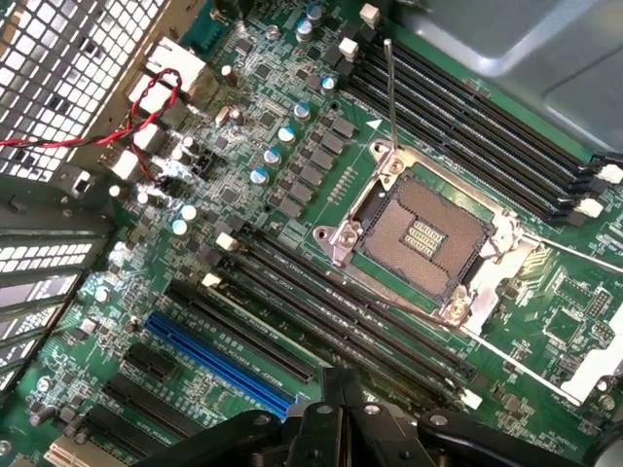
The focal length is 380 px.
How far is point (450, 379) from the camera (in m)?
0.204
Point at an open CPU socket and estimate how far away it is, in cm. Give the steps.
Location: (424, 233)
Endpoints: (377, 209), (469, 268)
Span in pixels = sqrt((469 - 377)^2 + (268 - 209)^2) = 109 px
True span ≈ 5.9 cm
Depth = focal length * true span / span in pixels = 380 * 5.9 / 109 = 20.6 cm
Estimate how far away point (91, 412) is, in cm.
20.0
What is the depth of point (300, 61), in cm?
20.9
